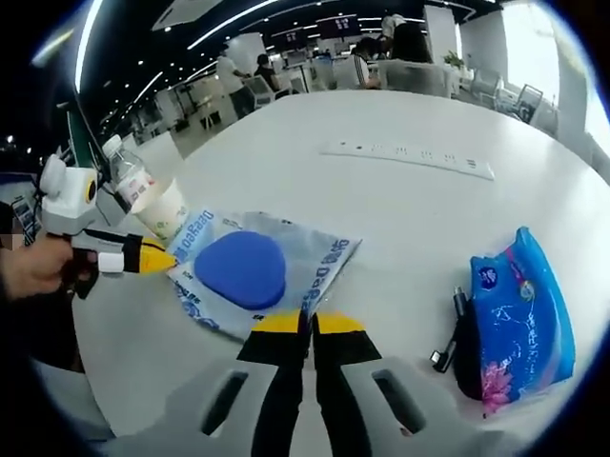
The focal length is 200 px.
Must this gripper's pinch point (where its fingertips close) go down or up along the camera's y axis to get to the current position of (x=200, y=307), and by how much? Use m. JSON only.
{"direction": "down", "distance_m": 0.023}

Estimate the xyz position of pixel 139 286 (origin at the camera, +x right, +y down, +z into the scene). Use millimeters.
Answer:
(-236, 86, 199)

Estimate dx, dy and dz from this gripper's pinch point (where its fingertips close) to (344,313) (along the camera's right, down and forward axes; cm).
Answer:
(1.7, 1.3, 1.5)

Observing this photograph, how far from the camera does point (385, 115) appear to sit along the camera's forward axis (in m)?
0.415

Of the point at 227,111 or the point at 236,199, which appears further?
the point at 227,111

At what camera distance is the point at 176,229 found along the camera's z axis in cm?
20.6

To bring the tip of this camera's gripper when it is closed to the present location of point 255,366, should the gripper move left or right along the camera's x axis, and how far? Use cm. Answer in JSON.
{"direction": "left", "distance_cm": 3.1}

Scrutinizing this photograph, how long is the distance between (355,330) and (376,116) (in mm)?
481

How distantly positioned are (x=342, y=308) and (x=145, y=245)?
0.698 ft

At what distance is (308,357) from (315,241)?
0.099m

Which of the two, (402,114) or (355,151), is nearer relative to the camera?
(355,151)

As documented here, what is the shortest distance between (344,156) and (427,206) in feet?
0.513

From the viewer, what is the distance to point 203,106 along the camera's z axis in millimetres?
3947

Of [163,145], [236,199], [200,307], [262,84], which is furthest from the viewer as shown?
[262,84]

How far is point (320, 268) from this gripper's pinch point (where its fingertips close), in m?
0.038

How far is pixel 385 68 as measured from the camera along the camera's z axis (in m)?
0.809

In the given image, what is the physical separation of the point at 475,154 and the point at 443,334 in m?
0.318

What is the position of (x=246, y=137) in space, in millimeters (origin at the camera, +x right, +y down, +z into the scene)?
(-162, -231, 482)

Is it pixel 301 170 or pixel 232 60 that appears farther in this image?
pixel 232 60

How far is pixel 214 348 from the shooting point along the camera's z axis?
13.6 centimetres

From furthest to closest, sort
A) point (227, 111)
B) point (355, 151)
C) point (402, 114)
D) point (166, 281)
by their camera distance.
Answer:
point (227, 111) > point (402, 114) > point (355, 151) > point (166, 281)

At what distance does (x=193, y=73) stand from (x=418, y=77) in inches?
228.65

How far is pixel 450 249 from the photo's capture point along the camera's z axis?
0.155m

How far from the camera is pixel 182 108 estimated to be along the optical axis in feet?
13.576

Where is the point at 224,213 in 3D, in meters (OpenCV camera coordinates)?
(-0.103, -0.014, 0.234)

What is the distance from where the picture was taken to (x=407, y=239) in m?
0.176

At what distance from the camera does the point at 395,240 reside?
0.178 metres
